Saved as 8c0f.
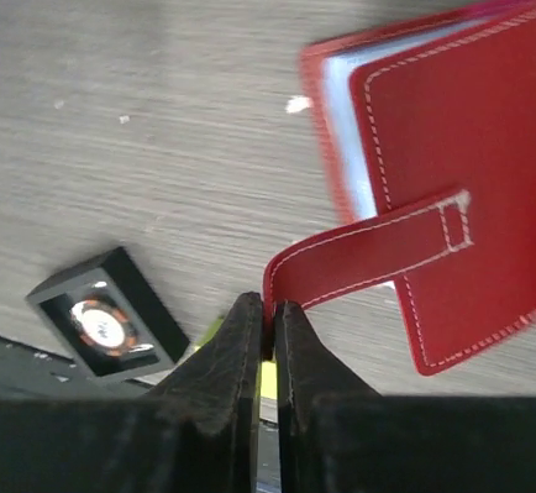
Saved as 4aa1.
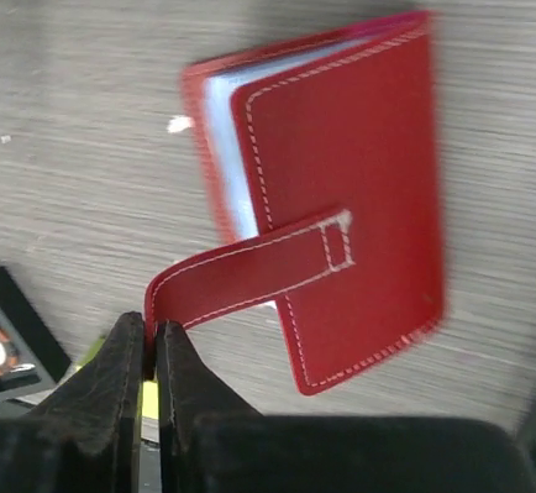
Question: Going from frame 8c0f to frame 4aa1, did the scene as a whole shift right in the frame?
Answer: no

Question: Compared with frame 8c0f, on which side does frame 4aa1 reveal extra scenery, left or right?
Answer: right

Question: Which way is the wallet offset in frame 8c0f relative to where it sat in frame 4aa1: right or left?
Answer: right

